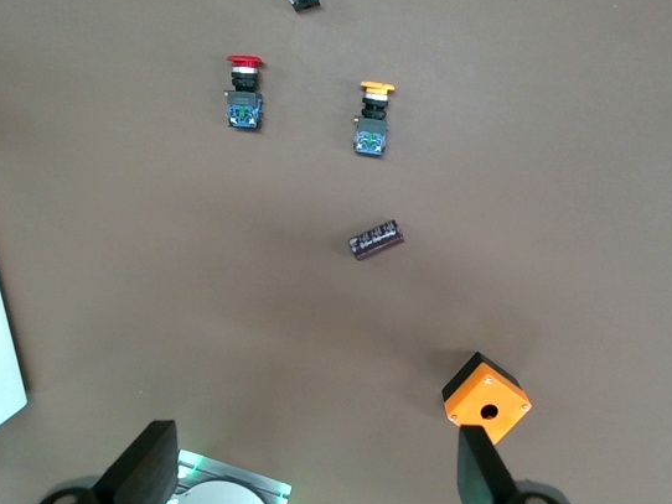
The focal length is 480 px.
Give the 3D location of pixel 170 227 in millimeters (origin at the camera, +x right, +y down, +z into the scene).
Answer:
(-209, -31, 615)

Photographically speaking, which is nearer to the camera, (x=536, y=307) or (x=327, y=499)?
(x=536, y=307)

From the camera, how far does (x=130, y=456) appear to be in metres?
0.127

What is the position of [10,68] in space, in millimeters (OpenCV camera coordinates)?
(-386, -218, 585)

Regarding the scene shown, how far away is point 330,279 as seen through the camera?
612 millimetres

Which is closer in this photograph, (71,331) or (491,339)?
(491,339)

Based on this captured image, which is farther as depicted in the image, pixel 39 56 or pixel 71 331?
pixel 71 331

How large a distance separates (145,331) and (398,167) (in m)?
0.400

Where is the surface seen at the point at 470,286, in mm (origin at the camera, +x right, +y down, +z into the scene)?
(170, 44, 598)

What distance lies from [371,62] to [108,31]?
0.306 m

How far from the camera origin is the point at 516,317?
1.976 ft

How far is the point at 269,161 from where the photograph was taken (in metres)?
0.584

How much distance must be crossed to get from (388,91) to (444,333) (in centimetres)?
30.8

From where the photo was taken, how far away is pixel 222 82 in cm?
56.6

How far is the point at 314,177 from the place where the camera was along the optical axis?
58.3cm

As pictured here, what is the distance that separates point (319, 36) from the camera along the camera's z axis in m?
0.545

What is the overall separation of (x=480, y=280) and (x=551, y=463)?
29.2 centimetres

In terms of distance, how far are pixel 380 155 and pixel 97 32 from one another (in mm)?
356

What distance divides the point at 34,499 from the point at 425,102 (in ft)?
2.677

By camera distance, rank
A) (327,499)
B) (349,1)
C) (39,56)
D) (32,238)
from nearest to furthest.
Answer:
1. (349,1)
2. (39,56)
3. (32,238)
4. (327,499)

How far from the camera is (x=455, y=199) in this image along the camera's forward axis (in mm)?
574

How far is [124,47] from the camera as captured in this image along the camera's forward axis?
1.860ft

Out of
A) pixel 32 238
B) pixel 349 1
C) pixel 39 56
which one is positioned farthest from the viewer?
pixel 32 238
